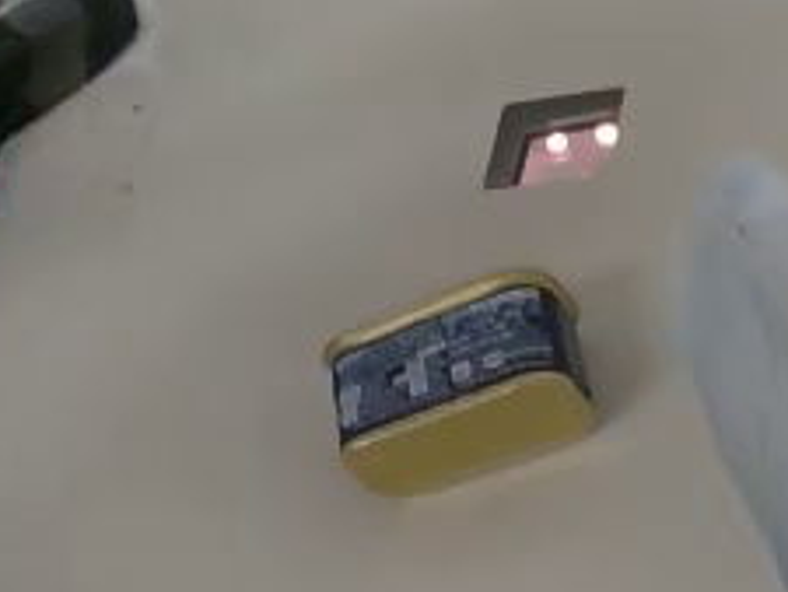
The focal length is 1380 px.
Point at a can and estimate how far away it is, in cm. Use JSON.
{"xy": [471, 380], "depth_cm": 50.9}
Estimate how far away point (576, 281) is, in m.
0.58
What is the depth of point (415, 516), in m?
0.55
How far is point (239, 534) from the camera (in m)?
0.59
